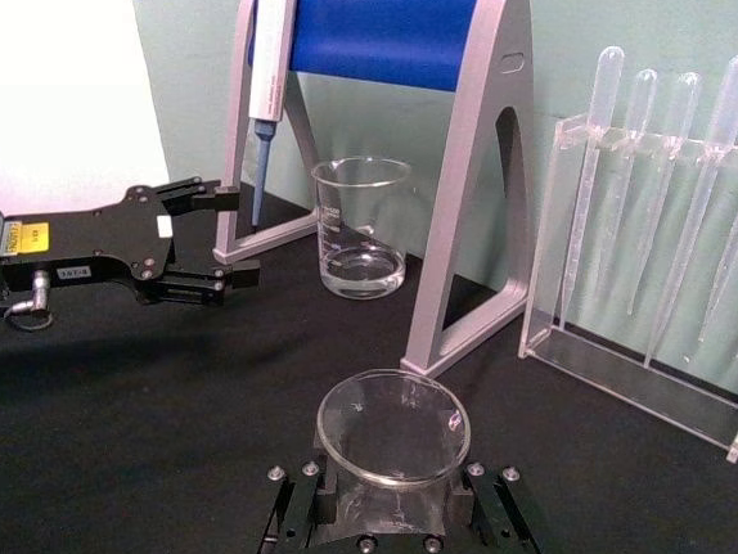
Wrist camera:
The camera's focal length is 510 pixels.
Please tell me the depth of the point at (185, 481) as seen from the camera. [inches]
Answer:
That's 12.1 in.
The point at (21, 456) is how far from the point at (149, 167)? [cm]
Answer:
Looks like 81.4 cm.
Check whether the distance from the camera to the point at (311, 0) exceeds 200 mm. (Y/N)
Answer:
Y
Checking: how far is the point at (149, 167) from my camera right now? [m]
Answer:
1.029 m.
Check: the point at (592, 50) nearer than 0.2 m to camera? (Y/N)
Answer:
N
